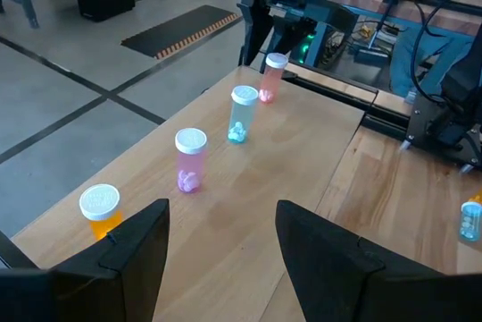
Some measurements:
### If you trim the photo inward from its left edge, which gets cut off first, the pink bottle at (x=191, y=139) or the white cap at (x=99, y=199)?
The white cap.

### If the arm was aimed at the pink bottle at (x=191, y=139) but stopped at the white cap at (x=99, y=199), on which side of its target did it miss, right or left?
Left.

